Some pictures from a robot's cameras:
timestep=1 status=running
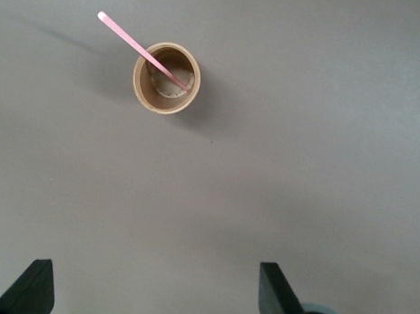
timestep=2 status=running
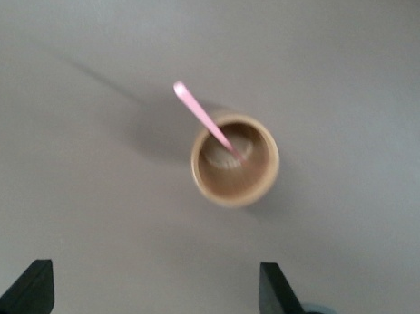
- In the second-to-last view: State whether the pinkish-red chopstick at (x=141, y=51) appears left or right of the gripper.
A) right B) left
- B
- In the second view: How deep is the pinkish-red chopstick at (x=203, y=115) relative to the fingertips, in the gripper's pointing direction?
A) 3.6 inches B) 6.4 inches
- B
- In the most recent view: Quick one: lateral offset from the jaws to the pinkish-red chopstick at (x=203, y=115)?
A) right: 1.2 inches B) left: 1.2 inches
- A
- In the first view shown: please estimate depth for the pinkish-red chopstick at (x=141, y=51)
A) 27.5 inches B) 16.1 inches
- B
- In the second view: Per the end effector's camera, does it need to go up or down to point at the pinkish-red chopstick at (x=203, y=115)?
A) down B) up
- B
